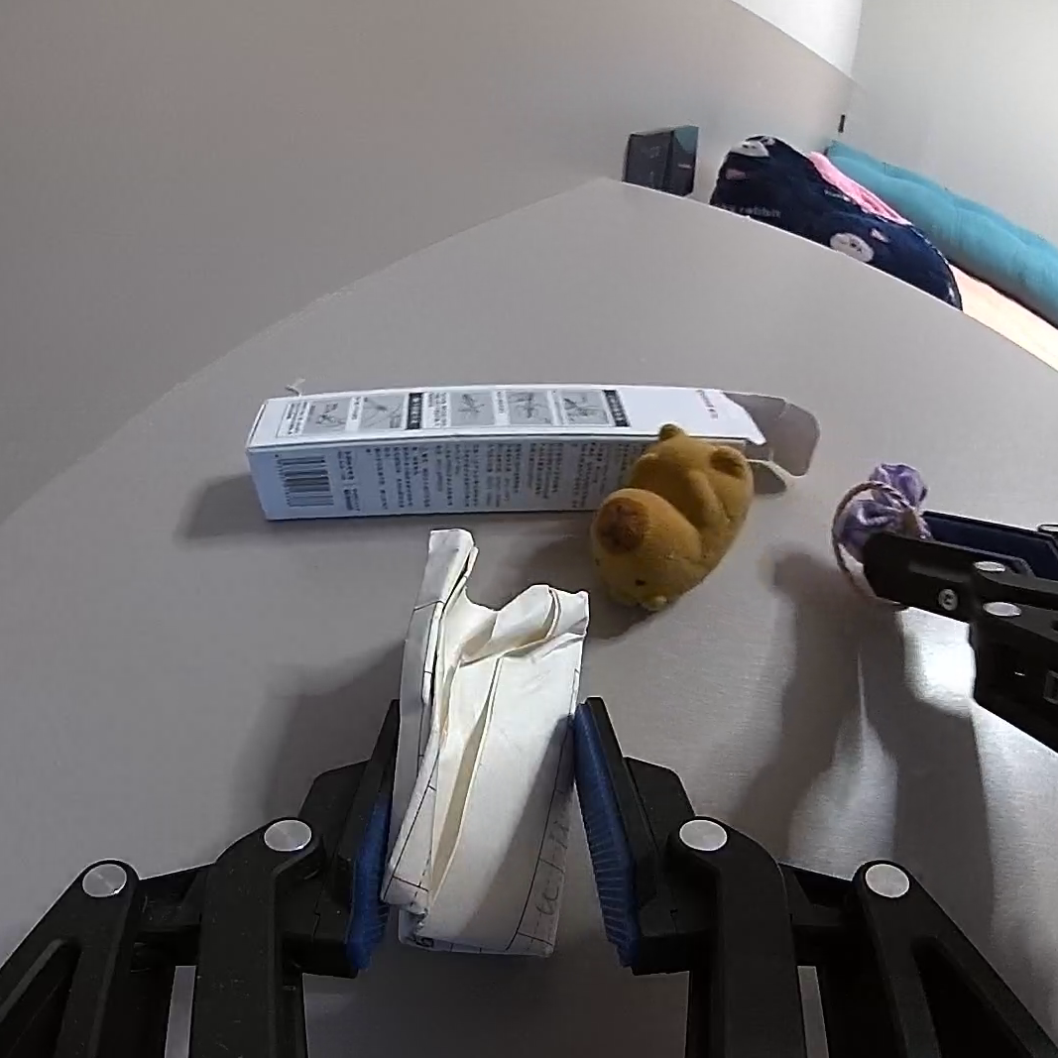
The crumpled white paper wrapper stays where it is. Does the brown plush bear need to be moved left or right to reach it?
left
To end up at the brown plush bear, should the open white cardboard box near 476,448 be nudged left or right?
right
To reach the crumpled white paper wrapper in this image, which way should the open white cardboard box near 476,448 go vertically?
down
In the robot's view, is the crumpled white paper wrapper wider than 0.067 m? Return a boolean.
false
